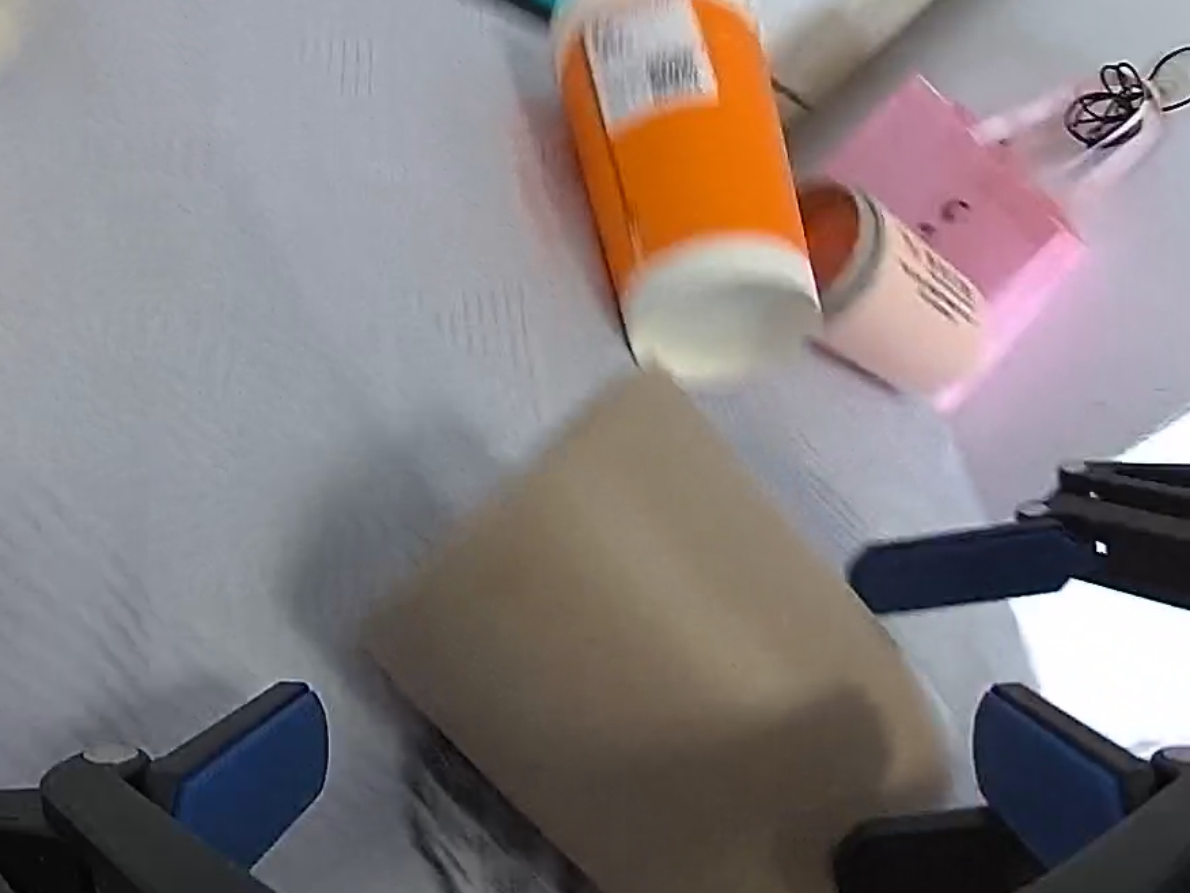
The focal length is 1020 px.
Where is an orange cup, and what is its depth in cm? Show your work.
Position in the image: (654, 42)
Endpoints: (586, 193), (784, 144)
Apparent size = sqrt((784 - 586)^2 + (193 - 144)^2) = 204 px
Actual size ≈ 6.4 cm
Distance from the camera = focal length * actual size / apparent size = 1020 * 6.4 / 204 = 32.0 cm
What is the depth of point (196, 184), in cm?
21.5
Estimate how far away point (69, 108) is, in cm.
19.7
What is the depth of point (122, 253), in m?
0.19
